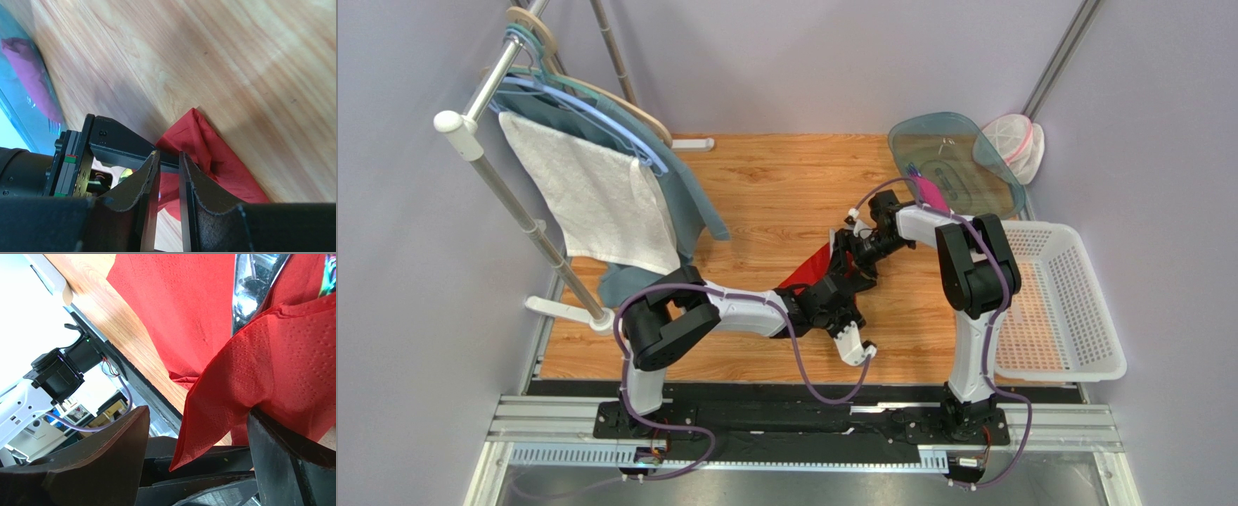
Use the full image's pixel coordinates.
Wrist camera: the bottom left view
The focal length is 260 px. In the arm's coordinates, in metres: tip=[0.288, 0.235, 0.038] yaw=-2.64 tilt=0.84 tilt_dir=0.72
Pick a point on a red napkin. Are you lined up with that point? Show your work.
Red napkin: at (307, 358)
Going straight down, the gripper lands at: (228, 384)
Offset right in the image: about 0.035 m
Offset up in the image: about 0.073 m
Image right, in the arm's axes = (cos(yaw), sin(yaw)) = (cos(-2.64), sin(-2.64)) = (-0.877, -0.481)
Image up, in the arm's axes = (-sin(yaw), cos(yaw)) = (0.481, -0.877)
Move = offset right * image right + offset up * image up = 0.035 * (-0.877, -0.481) + 0.073 * (0.481, -0.877) = (0.004, -0.081) m
Target = tip + move = (0.288, 0.235) + (0.004, -0.081) = (0.292, 0.154) m
Length of the move = sqrt(0.004^2 + (-0.081)^2) = 0.081 m
Lined up (within 0.02 m)? 0.081 >= 0.02, so no
